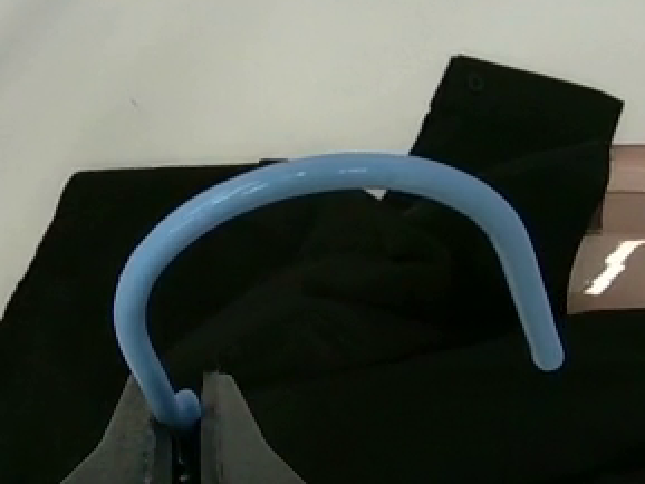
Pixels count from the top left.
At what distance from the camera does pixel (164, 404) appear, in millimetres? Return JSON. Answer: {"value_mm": 114}
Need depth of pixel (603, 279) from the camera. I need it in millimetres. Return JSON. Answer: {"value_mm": 536}
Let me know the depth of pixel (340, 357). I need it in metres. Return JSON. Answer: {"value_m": 0.419}
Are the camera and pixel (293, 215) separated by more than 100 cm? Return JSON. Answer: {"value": false}
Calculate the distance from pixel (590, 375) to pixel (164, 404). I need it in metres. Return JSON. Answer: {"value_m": 0.379}
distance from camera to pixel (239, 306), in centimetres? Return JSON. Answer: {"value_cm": 44.9}
